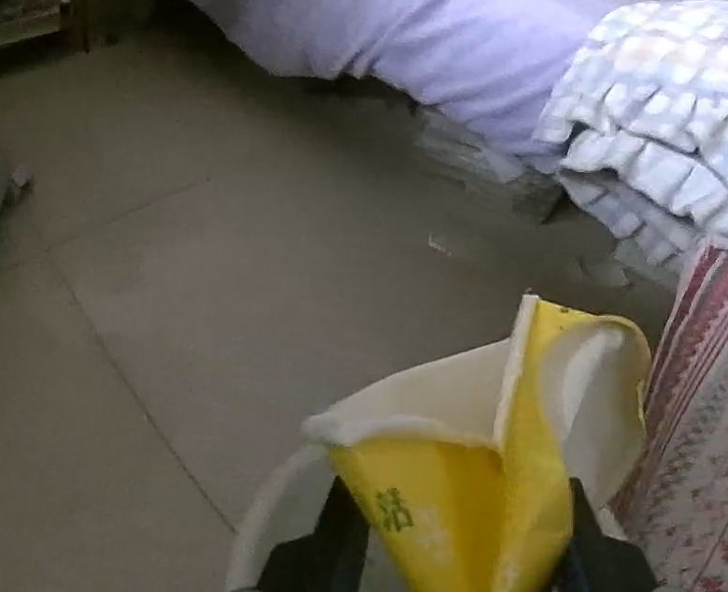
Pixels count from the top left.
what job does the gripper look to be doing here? It looks to be putting a piece of trash into a bin.
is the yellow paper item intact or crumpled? It's crumpled and bent out of shape.
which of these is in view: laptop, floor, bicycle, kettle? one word Floor
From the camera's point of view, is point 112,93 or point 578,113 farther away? point 112,93
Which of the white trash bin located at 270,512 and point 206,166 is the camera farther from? point 206,166
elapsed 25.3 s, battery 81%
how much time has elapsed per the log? 25.3 s have elapsed.
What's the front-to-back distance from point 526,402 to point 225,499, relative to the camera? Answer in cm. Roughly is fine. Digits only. 45
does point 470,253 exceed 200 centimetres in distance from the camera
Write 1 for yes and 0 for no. 0
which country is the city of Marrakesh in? Marrakesh is in Morocco.
